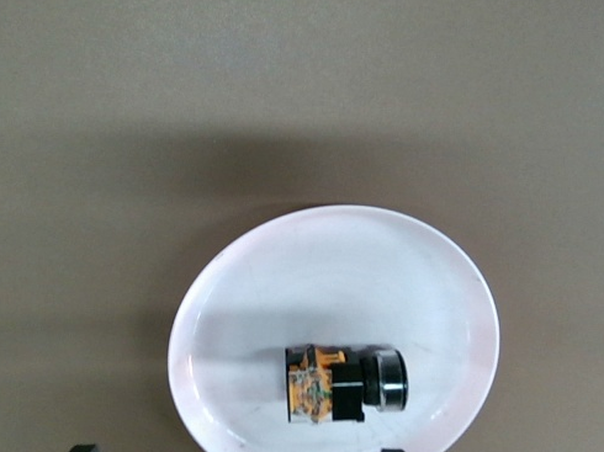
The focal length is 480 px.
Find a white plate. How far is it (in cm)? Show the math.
Location: (326, 275)
Edges: (169, 351), (497, 351)
Apparent size = 497 - 169 = 328 px
Physical size ≈ 18.2 cm
Depth = focal length * physical size / apparent size = 480 * 18.2 / 328 = 26.6 cm
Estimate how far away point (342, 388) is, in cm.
25.8
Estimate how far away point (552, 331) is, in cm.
28.8
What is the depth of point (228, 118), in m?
0.235
